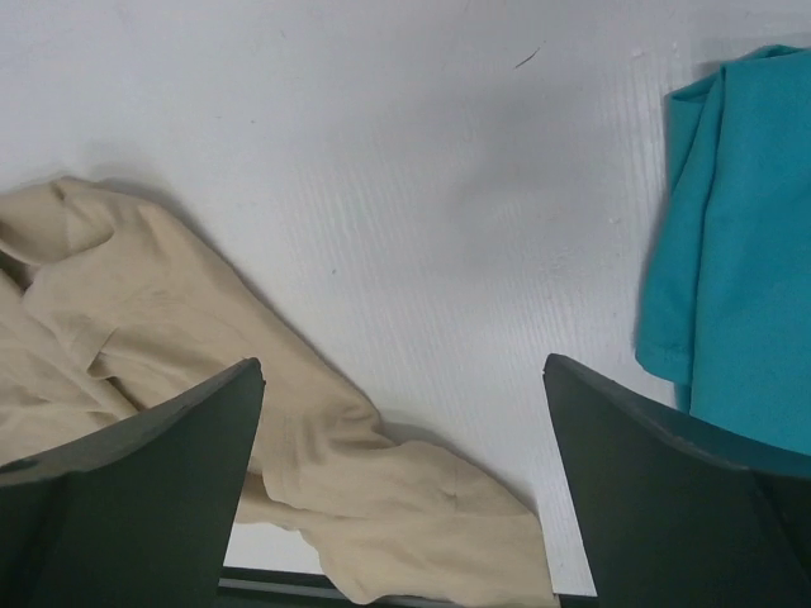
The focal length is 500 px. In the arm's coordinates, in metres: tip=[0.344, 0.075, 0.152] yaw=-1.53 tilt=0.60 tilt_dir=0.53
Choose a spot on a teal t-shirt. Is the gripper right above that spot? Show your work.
Teal t-shirt: pixel (725, 316)
Spot straight below the gripper: (482, 257)
Error right in the image ≈ 0.119 m
Error up in the image ≈ -0.016 m
Image right, in the arm's axes = (cos(yaw), sin(yaw)) = (cos(-1.53), sin(-1.53)) = (0.041, -0.999)
Image up, in the arm's axes = (-sin(yaw), cos(yaw)) = (0.999, 0.041)
Move = error right × image right + error up × image up = 0.119 × (0.041, -0.999) + (-0.016) × (0.999, 0.041) = (-0.011, -0.120) m
New position = tip + move = (0.344, 0.075) + (-0.011, -0.120) = (0.333, -0.045) m
Length of the move = √((-0.011)² + (-0.120)²) = 0.121 m
Lined up (within 0.02 m)? 0.121 ≥ 0.02, so no
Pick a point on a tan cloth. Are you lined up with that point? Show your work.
Tan cloth: pixel (122, 310)
Spot straight below the gripper: (482, 257)
Error right in the image ≈ -0.262 m
Error up in the image ≈ -0.058 m
Image right, in the arm's axes = (cos(yaw), sin(yaw)) = (cos(-1.53), sin(-1.53)) = (0.041, -0.999)
Image up, in the arm's axes = (-sin(yaw), cos(yaw)) = (0.999, 0.041)
Move = error right × image right + error up × image up = -0.262 × (0.041, -0.999) + (-0.058) × (0.999, 0.041) = (-0.069, 0.259) m
New position = tip + move = (0.344, 0.075) + (-0.069, 0.259) = (0.275, 0.334) m
Length of the move = √((-0.069)² + 0.259²) = 0.268 m
Lined up (within 0.02 m)? 0.268 ≥ 0.02, so no
